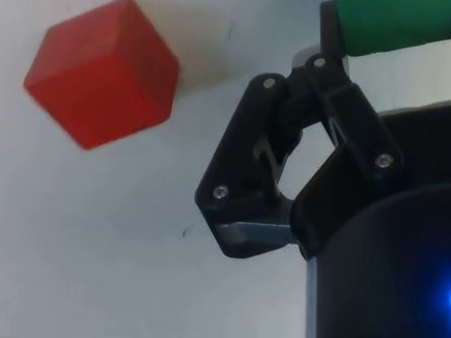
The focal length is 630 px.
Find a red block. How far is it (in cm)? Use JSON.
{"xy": [103, 74], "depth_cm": 28.9}
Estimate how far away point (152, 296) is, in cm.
49.5
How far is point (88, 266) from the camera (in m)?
0.467
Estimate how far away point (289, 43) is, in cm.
34.5
